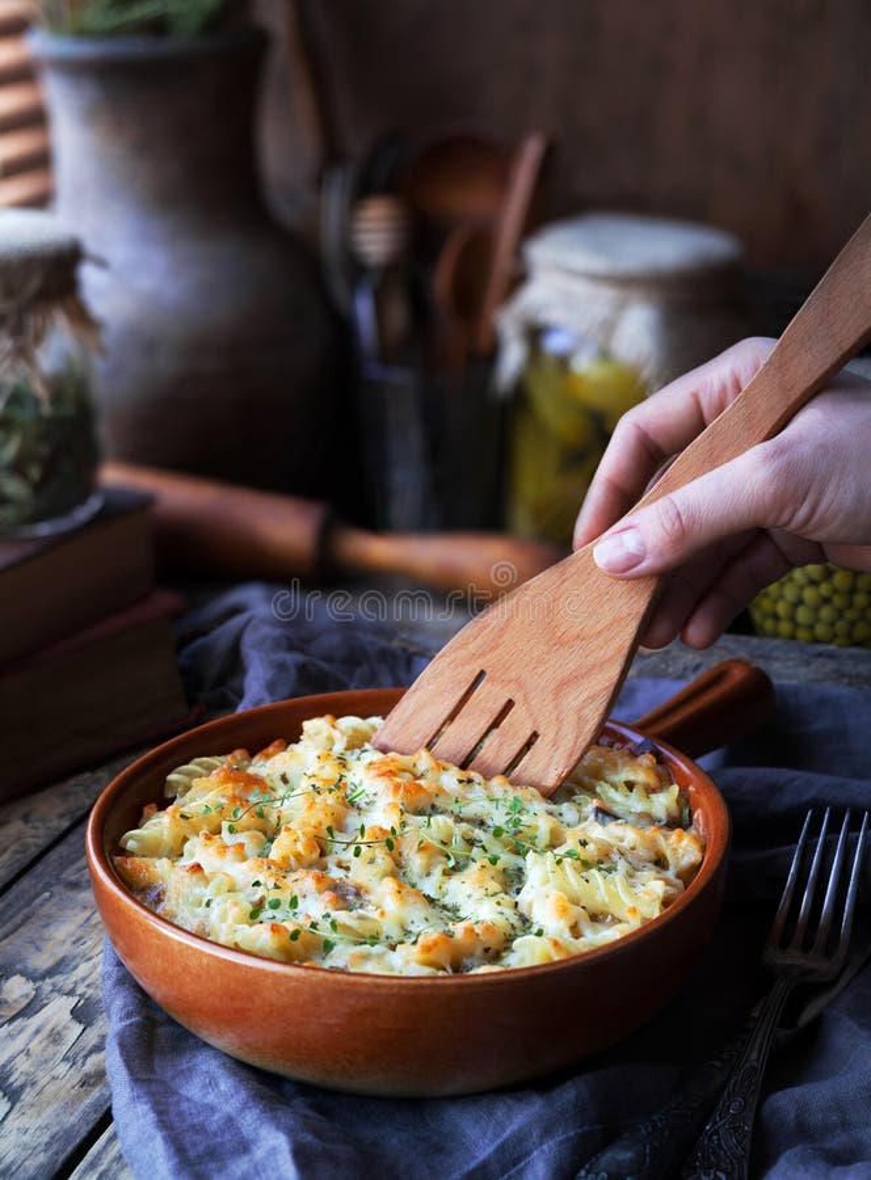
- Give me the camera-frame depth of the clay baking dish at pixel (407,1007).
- I'd say 564 millimeters.
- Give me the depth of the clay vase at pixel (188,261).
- I'd say 1124 millimeters.
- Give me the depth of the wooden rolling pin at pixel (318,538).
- I'd say 983 millimeters.
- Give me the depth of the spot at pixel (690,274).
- I'd say 1082 millimeters.
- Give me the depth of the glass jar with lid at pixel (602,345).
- I'd say 1084 millimeters.
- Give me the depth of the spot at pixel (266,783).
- I'd say 666 millimeters.
